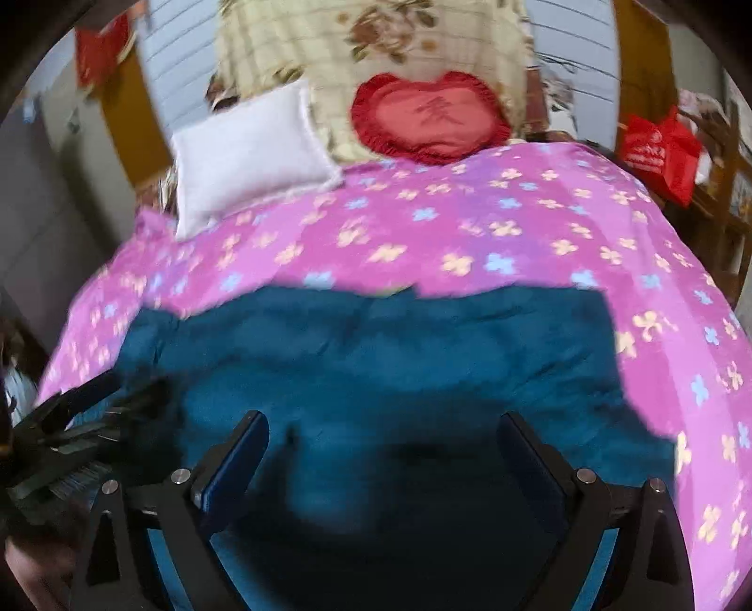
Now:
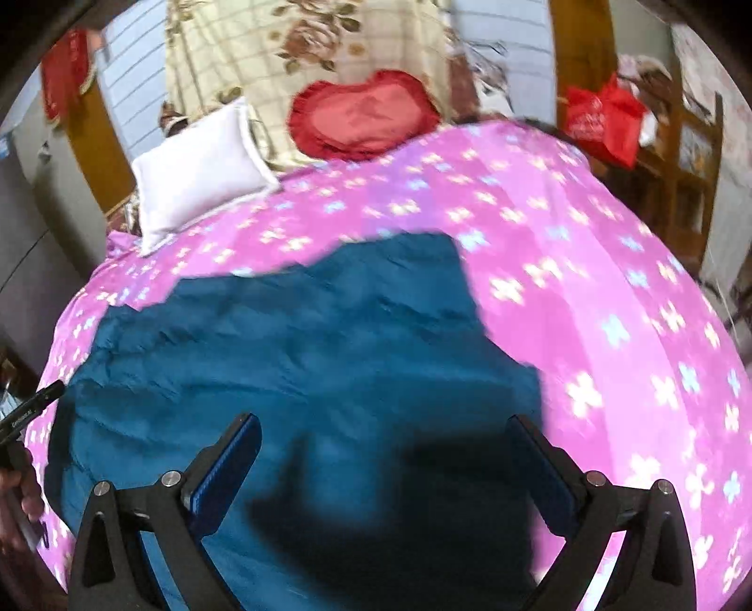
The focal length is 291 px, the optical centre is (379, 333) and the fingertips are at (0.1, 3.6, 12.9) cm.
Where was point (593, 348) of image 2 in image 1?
[686, 408]
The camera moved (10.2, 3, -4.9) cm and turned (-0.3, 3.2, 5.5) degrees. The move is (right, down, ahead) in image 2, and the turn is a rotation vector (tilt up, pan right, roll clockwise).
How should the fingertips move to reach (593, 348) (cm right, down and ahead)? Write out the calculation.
In image 1: (686, 408)
Lens distortion: too large to triangulate
Estimated depth ≈ 22.1 cm
Right of the camera ≈ 20.3 cm
Down from the camera ≈ 1.5 cm
From the fingertips = (right, down, depth) - fingertips = (20.3, 1.5, 22.1) - (0.1, 3.6, 12.9) = (20.2, -2.1, 9.2) cm
Between the fingers? no
